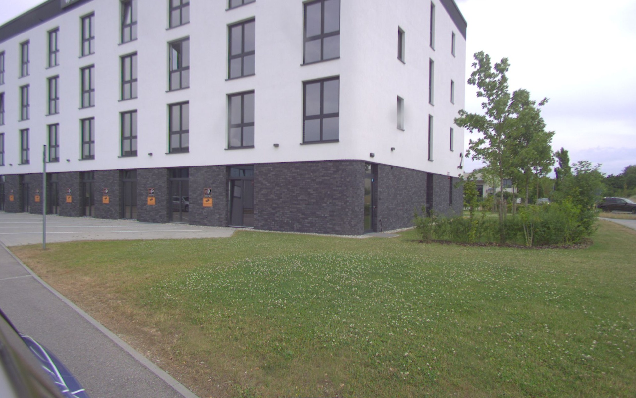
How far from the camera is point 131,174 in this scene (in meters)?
19.4

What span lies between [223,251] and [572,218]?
32.4 ft

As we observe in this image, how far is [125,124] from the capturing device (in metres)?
19.7

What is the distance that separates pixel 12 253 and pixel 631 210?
51738mm

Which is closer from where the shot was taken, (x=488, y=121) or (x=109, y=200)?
(x=488, y=121)

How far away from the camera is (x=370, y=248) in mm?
9347

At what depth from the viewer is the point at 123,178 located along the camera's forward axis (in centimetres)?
1965

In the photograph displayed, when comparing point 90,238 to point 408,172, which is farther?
point 408,172

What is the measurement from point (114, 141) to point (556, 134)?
21.5 metres

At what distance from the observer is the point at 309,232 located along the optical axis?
1354 centimetres

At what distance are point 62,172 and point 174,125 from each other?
10548 mm

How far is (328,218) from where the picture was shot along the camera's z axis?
1307 centimetres

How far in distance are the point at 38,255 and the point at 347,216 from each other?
952 cm

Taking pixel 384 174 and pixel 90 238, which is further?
pixel 384 174

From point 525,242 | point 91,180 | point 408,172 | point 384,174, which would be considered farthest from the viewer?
point 91,180

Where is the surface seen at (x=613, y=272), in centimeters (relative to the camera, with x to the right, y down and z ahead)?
(547, 132, 601)

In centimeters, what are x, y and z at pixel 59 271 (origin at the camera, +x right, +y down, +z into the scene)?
(-538, 151, 702)

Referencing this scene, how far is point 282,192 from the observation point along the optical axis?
1407 centimetres

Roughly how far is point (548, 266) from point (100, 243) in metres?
12.6

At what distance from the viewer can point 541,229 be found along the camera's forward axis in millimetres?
9336

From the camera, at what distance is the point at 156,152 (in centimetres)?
1781

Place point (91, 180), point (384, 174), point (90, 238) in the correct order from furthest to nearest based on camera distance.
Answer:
point (91, 180)
point (384, 174)
point (90, 238)

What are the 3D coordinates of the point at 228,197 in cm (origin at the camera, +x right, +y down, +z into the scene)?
(-402, 0, 1571)
